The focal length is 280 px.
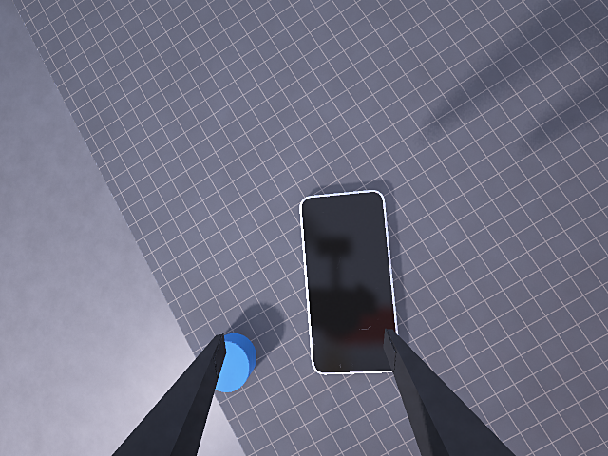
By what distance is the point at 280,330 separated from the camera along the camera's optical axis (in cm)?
24.5

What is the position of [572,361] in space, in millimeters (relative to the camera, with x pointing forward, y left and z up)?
(219, -210, -105)

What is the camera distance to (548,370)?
221 millimetres

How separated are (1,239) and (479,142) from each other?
1463 millimetres

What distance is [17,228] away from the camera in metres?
1.004

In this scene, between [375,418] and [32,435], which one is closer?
[375,418]

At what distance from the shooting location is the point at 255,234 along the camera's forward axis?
25.2 cm

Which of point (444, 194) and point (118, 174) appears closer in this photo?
point (444, 194)

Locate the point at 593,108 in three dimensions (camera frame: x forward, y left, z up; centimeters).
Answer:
(23.0, -23.8, 9.8)

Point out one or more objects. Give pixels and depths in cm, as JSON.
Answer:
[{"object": "phone", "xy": [348, 281], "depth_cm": 23.3}, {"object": "cylinder", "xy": [237, 363], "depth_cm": 22.6}]

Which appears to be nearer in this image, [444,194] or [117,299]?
[444,194]

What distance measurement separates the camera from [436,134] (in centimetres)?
24.2

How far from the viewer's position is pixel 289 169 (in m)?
0.253

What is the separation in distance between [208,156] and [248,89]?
0.073m

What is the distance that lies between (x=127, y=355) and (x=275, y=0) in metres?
1.079

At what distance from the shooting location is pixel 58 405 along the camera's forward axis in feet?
3.097

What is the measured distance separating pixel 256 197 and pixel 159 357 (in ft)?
2.994

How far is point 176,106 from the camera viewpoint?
0.269 m
